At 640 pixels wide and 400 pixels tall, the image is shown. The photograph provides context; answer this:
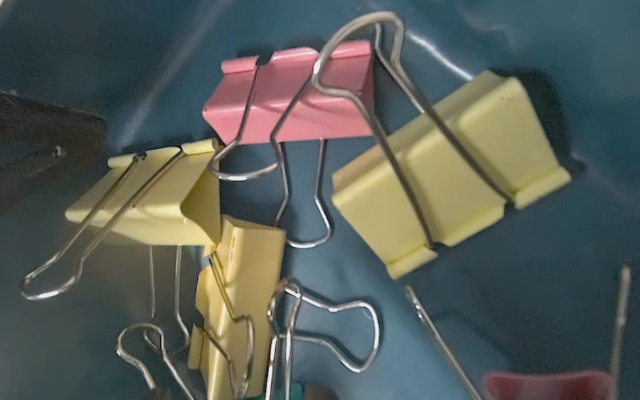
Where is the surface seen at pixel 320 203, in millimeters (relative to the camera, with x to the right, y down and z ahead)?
(-1, 1, 149)

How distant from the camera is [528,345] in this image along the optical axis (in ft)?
0.45

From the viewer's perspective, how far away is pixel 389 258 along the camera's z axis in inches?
5.38

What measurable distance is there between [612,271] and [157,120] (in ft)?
0.48

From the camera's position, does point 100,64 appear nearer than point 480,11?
No

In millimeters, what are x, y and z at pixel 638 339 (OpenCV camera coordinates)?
(74, 30, 130)

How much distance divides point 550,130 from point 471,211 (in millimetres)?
27

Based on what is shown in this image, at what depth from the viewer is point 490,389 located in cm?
13.5

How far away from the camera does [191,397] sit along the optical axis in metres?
0.16

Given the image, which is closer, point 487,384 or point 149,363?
point 487,384

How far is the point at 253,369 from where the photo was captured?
5.83 inches

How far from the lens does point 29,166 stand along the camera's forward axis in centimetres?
12.7

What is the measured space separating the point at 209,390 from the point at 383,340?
5.6 centimetres

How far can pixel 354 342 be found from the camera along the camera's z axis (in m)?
0.15

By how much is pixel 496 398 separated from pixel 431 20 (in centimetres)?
9.7

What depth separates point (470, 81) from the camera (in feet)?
0.43

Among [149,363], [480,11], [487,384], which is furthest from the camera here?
[149,363]

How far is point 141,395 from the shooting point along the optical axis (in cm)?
14.6

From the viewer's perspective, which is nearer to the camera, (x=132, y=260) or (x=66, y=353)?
(x=66, y=353)

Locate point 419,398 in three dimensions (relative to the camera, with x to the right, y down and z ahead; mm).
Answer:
(26, 52, 145)

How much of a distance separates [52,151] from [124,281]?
0.06 metres

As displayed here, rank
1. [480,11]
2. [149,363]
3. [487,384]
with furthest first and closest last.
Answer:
[149,363] > [487,384] > [480,11]

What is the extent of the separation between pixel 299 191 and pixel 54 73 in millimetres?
89
